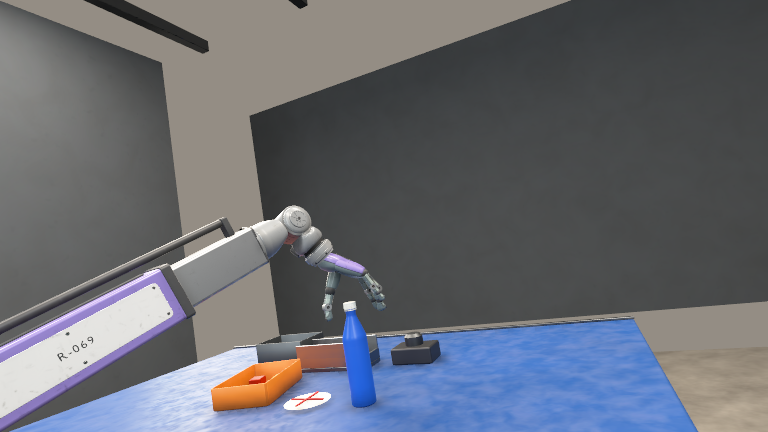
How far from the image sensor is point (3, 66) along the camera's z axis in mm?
3093

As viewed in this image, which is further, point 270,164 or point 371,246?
point 270,164

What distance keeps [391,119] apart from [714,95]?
3.808 m

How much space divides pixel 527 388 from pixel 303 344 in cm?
71.1

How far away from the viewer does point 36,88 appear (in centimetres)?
326.4

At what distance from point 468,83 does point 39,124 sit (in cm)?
463.1

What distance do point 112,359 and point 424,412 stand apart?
1.775ft

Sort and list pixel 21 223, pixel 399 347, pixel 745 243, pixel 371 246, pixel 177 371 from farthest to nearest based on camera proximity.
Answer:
pixel 371 246, pixel 745 243, pixel 21 223, pixel 177 371, pixel 399 347

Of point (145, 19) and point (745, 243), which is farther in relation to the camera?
point (745, 243)

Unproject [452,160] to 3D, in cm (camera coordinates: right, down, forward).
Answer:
(93.2, -75.5, 581.7)

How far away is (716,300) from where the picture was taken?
4.593m

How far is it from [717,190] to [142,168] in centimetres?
586.0

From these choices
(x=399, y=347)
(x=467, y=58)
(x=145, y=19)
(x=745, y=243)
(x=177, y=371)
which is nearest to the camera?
(x=399, y=347)

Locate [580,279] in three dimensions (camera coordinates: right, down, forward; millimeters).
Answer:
(2363, 764, 5143)

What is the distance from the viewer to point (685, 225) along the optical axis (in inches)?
185.68

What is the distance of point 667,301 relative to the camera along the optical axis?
4.776 meters

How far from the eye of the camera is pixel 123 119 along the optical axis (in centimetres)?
387.2

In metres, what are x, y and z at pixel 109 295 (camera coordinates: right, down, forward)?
(-0.403, 0.117, 0.627)

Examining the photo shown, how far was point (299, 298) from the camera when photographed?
6820 millimetres

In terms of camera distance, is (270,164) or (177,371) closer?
(177,371)

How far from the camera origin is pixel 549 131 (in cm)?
531.1

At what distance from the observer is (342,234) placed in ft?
21.362

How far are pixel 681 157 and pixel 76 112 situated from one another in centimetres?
595.0
